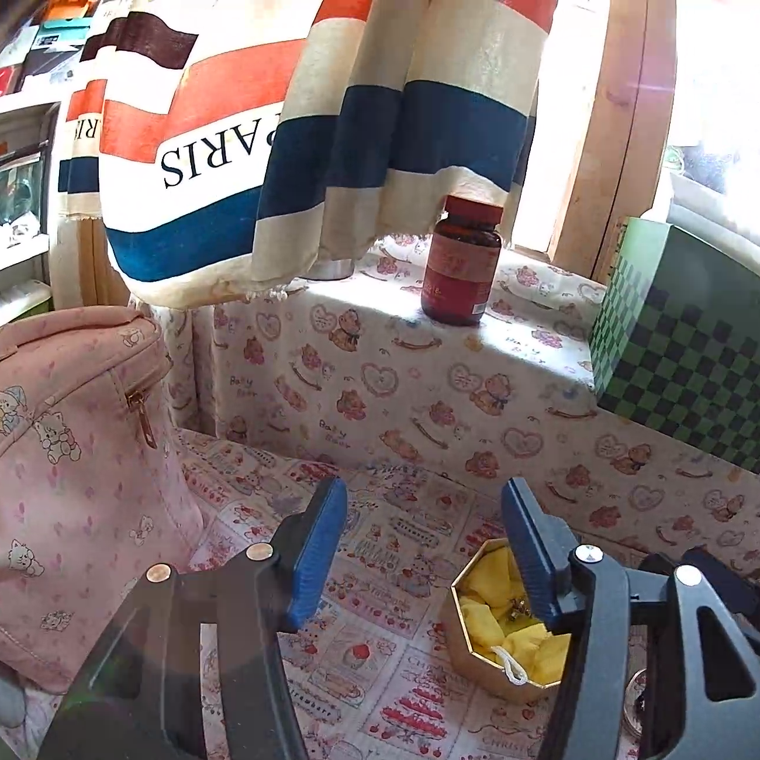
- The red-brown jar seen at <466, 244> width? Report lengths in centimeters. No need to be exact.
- about 5 cm
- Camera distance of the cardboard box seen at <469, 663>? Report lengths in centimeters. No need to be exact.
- about 17 cm
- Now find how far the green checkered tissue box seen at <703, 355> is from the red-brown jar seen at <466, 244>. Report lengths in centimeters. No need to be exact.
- about 19 cm
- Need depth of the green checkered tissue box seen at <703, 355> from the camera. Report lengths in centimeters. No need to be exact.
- about 18 cm
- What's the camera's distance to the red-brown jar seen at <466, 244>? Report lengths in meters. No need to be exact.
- about 0.25 m
